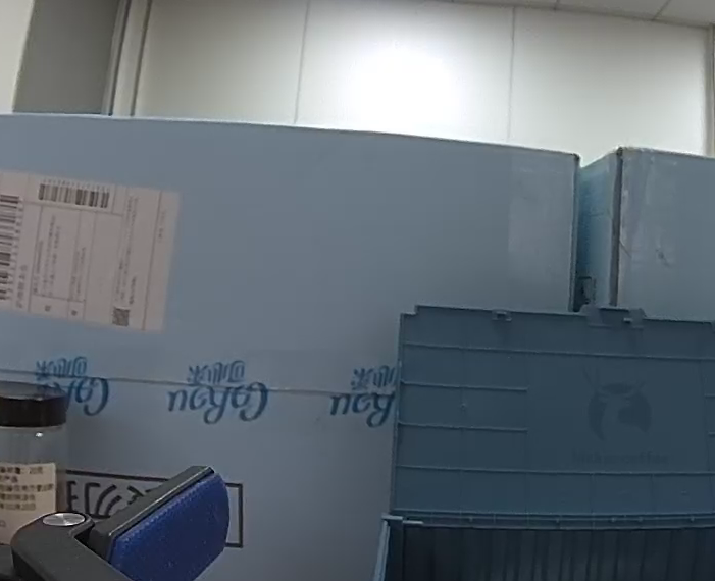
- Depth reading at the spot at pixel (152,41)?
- 4165 millimeters.
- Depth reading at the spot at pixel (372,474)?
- 392 millimeters.
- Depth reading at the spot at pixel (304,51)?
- 4089 millimeters.
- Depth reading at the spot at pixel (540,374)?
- 335 millimeters.
